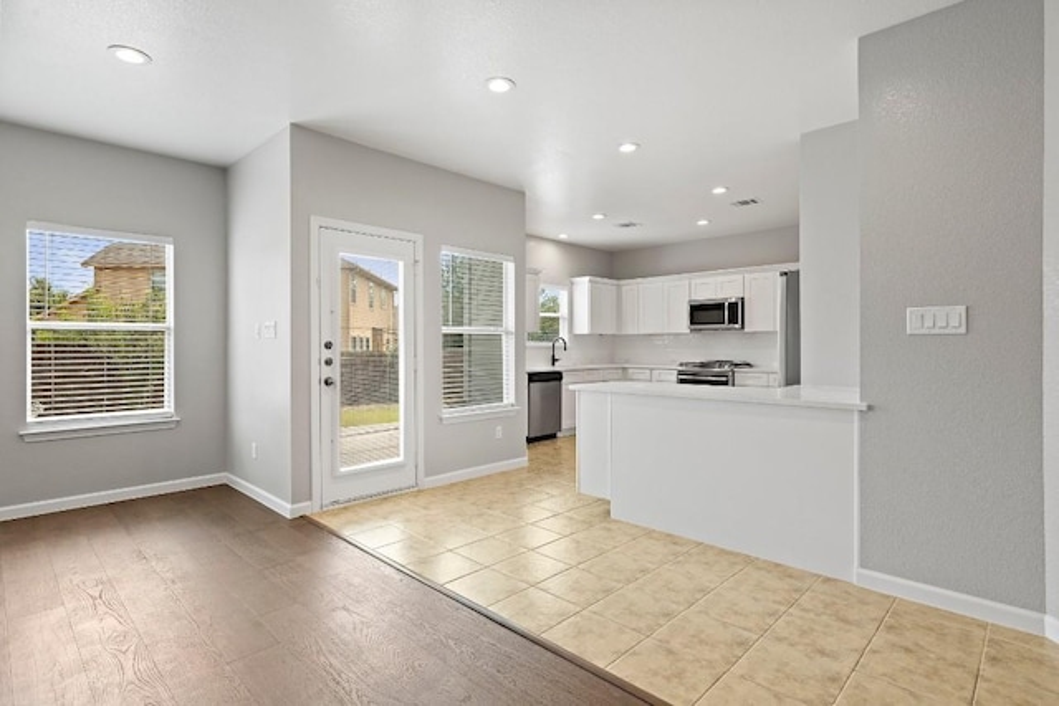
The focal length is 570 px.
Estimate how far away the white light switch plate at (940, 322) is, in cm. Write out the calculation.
Edge pixels: (905, 320), (967, 320)
Actual span: about 27.4 cm
Span in the image = 967 - 905 = 62 px
Depth = focal length * actual span / span in the image = 570 * 27.4 / 62 = 251.9 cm
